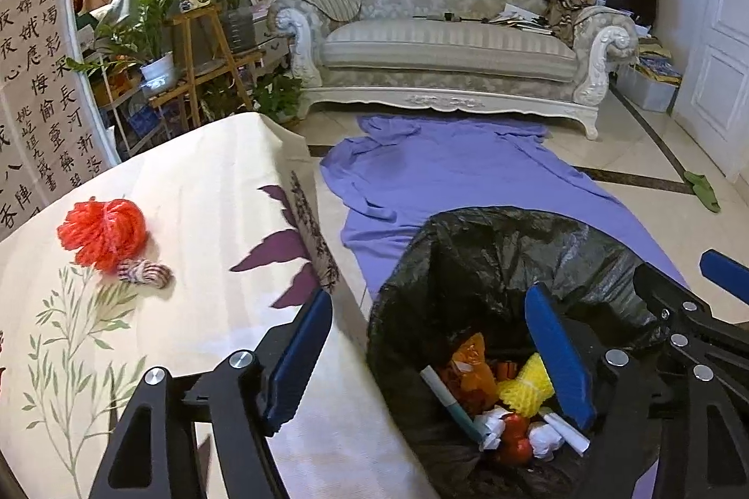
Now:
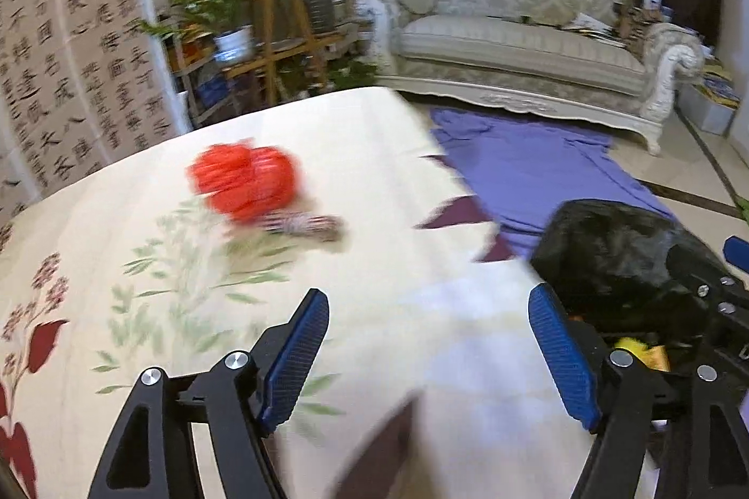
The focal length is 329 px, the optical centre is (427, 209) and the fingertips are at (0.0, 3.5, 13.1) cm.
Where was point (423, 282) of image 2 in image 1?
[225, 329]
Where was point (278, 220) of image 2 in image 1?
[126, 270]
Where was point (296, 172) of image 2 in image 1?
[139, 222]
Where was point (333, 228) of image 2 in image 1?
[162, 275]
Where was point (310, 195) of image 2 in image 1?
[156, 242]
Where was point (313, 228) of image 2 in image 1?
[146, 277]
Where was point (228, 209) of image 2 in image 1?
[90, 262]
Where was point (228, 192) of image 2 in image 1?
[87, 247]
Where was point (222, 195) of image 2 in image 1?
[84, 251]
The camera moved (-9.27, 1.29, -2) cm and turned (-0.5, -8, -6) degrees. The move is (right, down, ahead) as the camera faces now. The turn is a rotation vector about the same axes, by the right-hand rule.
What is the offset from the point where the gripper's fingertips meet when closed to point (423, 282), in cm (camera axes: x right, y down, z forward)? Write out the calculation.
Match in image 1: (225, 329)
Lens distortion: too large to triangulate
Estimated depth ≈ 18.0 cm
Right of the camera = (x - centre x) * depth / focal length = (423 - 427) * 18.0 / 329 = -0.2 cm
Down from the camera = (y - centre y) * depth / focal length = (282 - 209) * 18.0 / 329 = 4.0 cm
Offset = (right, down, depth) - fingertips = (-0.2, 4.0, 18.0) - (0.0, 3.5, 13.1) = (-0.2, 0.5, 4.9) cm
Would the fingertips close on that exact spot? no
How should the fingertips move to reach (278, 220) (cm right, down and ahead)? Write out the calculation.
Match in image 1: (126, 270)
Lens distortion: too large to triangulate
Estimated depth ≈ 20.6 cm
Right of the camera ≈ -10.1 cm
Down from the camera ≈ 0.7 cm
Offset = (right, down, depth) - fingertips = (-10.1, 0.7, 20.6) - (0.0, 3.5, 13.1) = (-10.1, -2.8, 7.5) cm
Would the fingertips close on that exact spot? no
